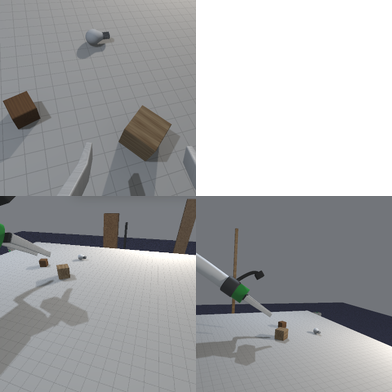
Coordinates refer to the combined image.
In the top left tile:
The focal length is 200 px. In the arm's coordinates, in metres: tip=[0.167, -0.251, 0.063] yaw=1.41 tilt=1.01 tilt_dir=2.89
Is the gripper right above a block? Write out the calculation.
Block: pixel (144, 132)
Going straight down, the gripper lands at: (118, 177)
Error right in the picture ≈ 0.021 m
Error up in the picture ≈ 0.037 m
Picture right, in the arm's axes = (cos(yaw), sin(yaw)) = (cos(1.41), sin(1.41)) = (0.160, 0.987)
Picture up, in the arm's axes = (-sin(yaw), cos(yaw)) = (-0.987, 0.160)
Move = error right × picture right + error up × picture up = 0.021 × (0.160, 0.987) + 0.037 × (-0.987, 0.160) = (-0.033, 0.027) m
New position = tip + move = (0.167, -0.251) + (-0.033, 0.027) = (0.134, -0.224) m
Length of the move = √((-0.033)² + 0.027²) = 0.043 m
Lined up (within 0.02 m)? 0.043 ≥ 0.02, so no
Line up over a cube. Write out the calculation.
Cube: pixel (22, 109)
Going straight down, the gripper lands at: (118, 177)
Error right in the picture ≈ -0.111 m
Error up in the picture ≈ 0.057 m
Picture right, in the arm's axes = (cos(yaw), sin(yaw)) = (cos(1.41), sin(1.41)) = (0.160, 0.987)
Picture up, in the arm's axes = (-sin(yaw), cos(yaw)) = (-0.987, 0.160)
Move = error right × picture right + error up × picture up = -0.111 × (0.160, 0.987) + 0.057 × (-0.987, 0.160) = (-0.074, -0.100) m
New position = tip + move = (0.167, -0.251) + (-0.074, -0.100) = (0.093, -0.351) m
Length of the move = √((-0.074)² + (-0.100)²) = 0.124 m
Lined up to begin with (within 0.02 m)? 0.124 ≥ 0.02, so no
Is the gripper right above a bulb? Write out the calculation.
Bulb: pixel (96, 36)
Going straight down, the gripper lands at: (118, 177)
Error right in the picture ≈ -0.041 m
Error up in the picture ≈ 0.197 m
Picture right, in the arm's axes = (cos(yaw), sin(yaw)) = (cos(1.41), sin(1.41)) = (0.160, 0.987)
Picture up, in the arm's axes = (-sin(yaw), cos(yaw)) = (-0.987, 0.160)
Move = error right × picture right + error up × picture up = -0.041 × (0.160, 0.987) + 0.197 × (-0.987, 0.160) = (-0.201, -0.009) m
New position = tip + move = (0.167, -0.251) + (-0.201, -0.009) = (-0.034, -0.260) m
Length of the move = √((-0.201)² + (-0.009)²) = 0.201 m
Lined up (within 0.02 m)? 0.201 ≥ 0.02, so no
